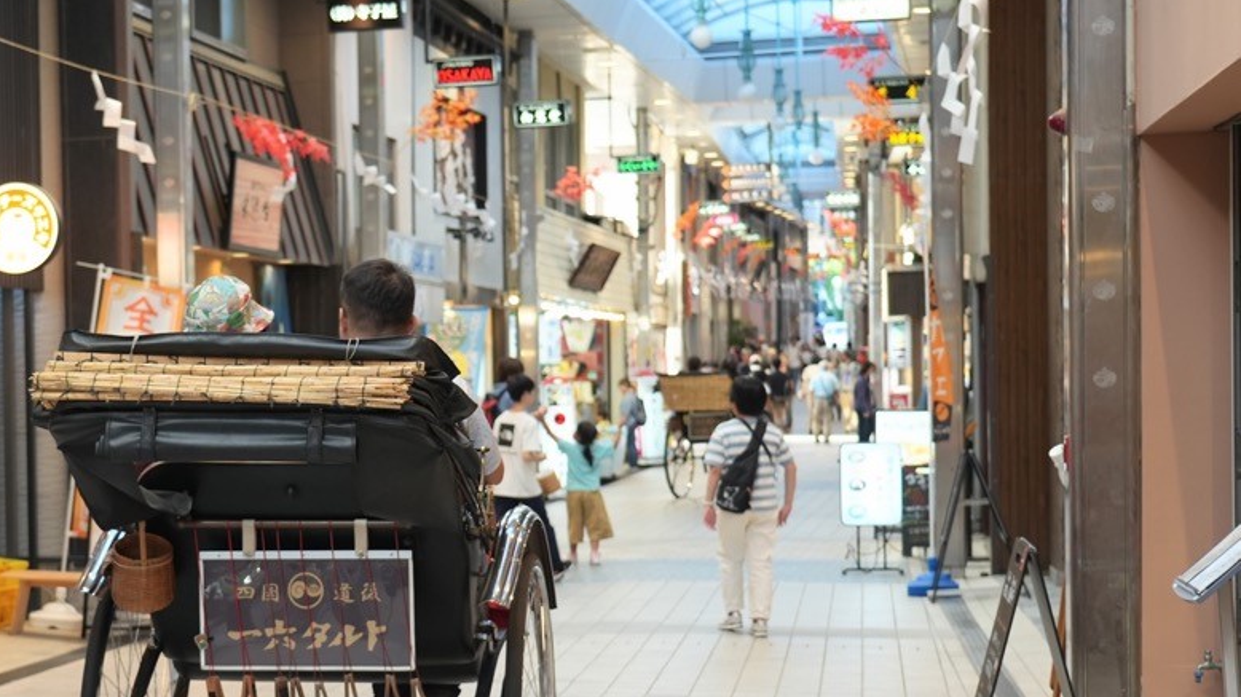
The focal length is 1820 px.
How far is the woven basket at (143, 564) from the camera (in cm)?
494.5
